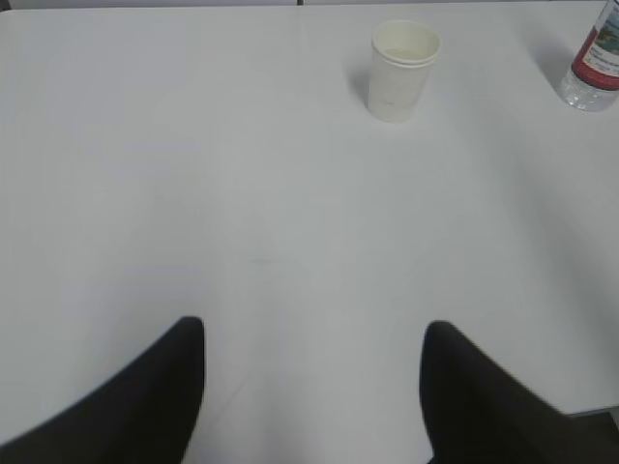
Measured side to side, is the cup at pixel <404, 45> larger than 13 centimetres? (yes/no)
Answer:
No.
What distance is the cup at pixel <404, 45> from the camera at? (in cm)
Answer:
Roughly 51.3 centimetres.
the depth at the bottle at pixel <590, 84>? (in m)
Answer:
Roughly 0.536 metres.
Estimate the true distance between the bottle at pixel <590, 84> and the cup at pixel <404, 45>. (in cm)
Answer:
Roughly 21.6 centimetres.
